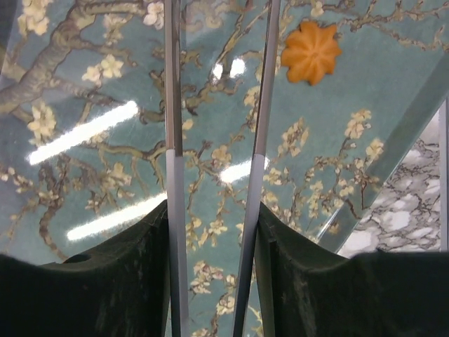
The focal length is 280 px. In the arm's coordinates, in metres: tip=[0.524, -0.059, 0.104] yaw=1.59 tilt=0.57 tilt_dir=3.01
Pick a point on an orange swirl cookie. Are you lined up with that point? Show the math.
Orange swirl cookie: at (311, 52)
Spot straight below the gripper: (210, 166)
Gap right in the picture ≈ 0.073 m
Gap up in the picture ≈ 0.084 m
Picture right, in the arm's axes = (cos(yaw), sin(yaw)) = (cos(1.59), sin(1.59)) = (-0.019, 1.000)
Picture up, in the arm's axes = (-sin(yaw), cos(yaw)) = (-1.000, -0.019)
Move = gap right × picture right + gap up × picture up = 0.073 × (-0.019, 1.000) + 0.084 × (-1.000, -0.019) = (-0.085, 0.071) m
Target = tip + move = (0.524, -0.059) + (-0.085, 0.071) = (0.439, 0.012) m
Length of the move = √((-0.085)² + 0.071²) = 0.111 m
Lined up (within 0.02 m)? 0.111 ≥ 0.02, so no
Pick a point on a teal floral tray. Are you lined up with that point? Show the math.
Teal floral tray: at (81, 61)
Spot straight below the gripper: (210, 166)
Gap right in the picture ≈ -0.086 m
Gap up in the picture ≈ 0.080 m
Picture right, in the arm's axes = (cos(yaw), sin(yaw)) = (cos(1.59), sin(1.59)) = (-0.019, 1.000)
Picture up, in the arm's axes = (-sin(yaw), cos(yaw)) = (-1.000, -0.019)
Move = gap right × picture right + gap up × picture up = -0.086 × (-0.019, 1.000) + 0.080 × (-1.000, -0.019) = (-0.078, -0.088) m
Target = tip + move = (0.524, -0.059) + (-0.078, -0.088) = (0.446, -0.147) m
Length of the move = √((-0.078)² + (-0.088)²) = 0.118 m
Lined up (within 0.02 m)? 0.118 ≥ 0.02, so no
